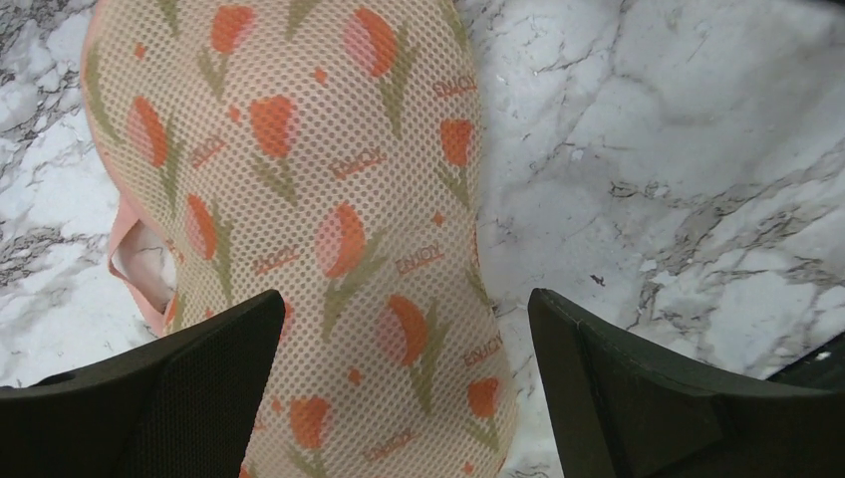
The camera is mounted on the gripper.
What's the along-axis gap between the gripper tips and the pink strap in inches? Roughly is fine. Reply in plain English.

Roughly 2 inches ahead of the tips.

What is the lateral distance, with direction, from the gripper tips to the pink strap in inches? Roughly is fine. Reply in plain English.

6 inches to the left.

